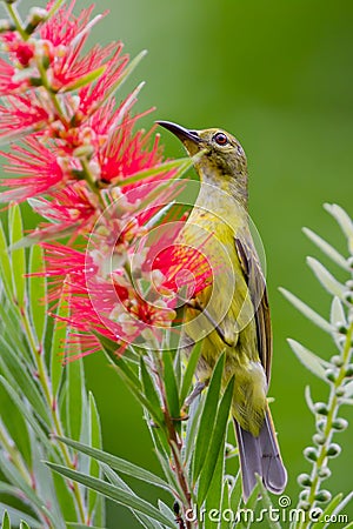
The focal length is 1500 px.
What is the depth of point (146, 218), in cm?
38.2
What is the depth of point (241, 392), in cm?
55.9
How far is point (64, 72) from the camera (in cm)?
36.3
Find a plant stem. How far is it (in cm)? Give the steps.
Position in the image: (52, 407)
Edge pixels: (24, 310), (82, 520)
Size in the image = √((82 − 24)² + (520 − 310)²) = 218 px
Physical size ≈ 6.0 cm
Depth = focal length × physical size / size in the image = 1500 × 6.0 / 218 = 41.3 cm
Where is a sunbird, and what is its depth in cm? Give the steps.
Position in the image: (232, 301)
Edge pixels: (207, 132), (267, 488)
Size in the image = √((267 − 207)² + (488 − 132)²) = 361 px
Physical size ≈ 13.7 cm
Depth = focal length × physical size / size in the image = 1500 × 13.7 / 361 = 56.9 cm
